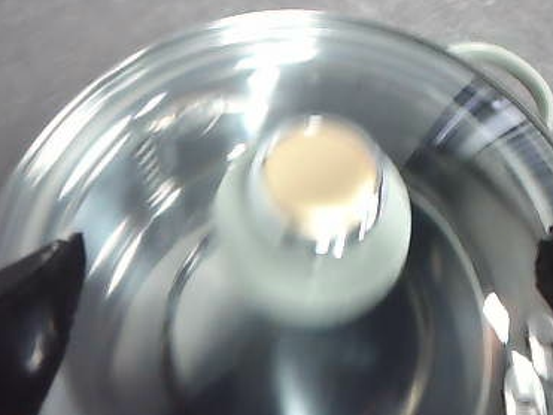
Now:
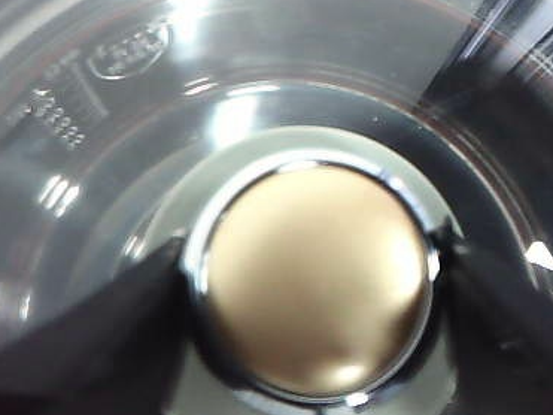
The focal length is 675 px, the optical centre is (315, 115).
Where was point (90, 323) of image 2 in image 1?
on the gripper
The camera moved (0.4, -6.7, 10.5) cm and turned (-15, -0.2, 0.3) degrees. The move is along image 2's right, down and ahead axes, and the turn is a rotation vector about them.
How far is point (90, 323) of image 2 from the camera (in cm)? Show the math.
In image 1: it moves with the camera, so can't triangulate
Depth by eye ≈ 9.4 cm
